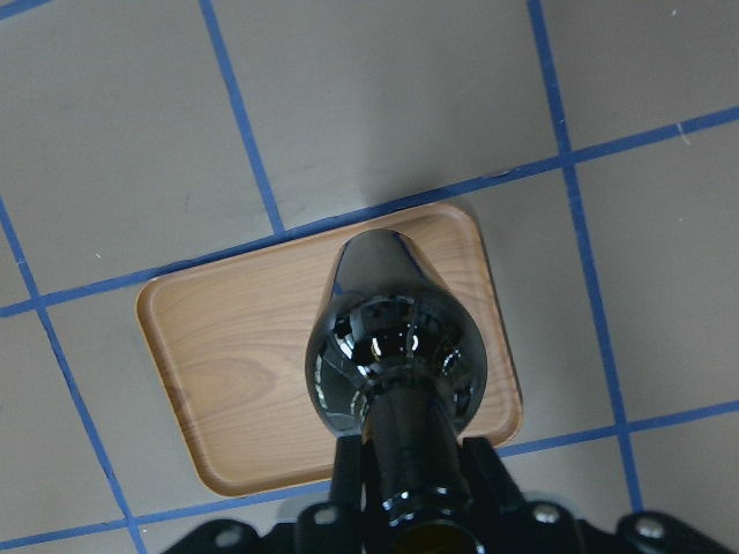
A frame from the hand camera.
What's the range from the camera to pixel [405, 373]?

That's 182 millimeters.

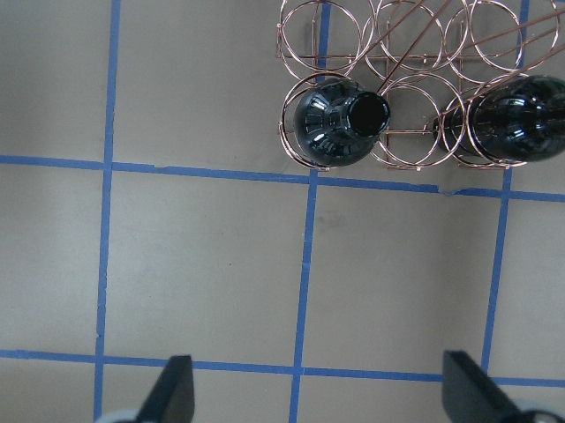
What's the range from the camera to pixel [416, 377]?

That's 517 millimeters.

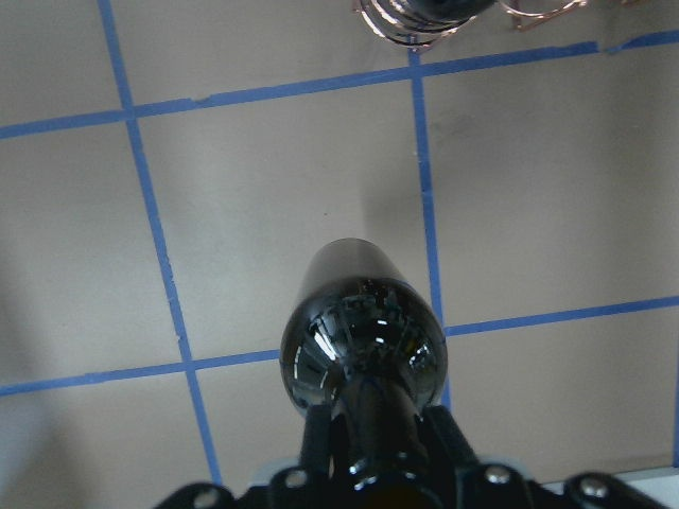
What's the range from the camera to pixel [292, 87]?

That's 411 millimeters.

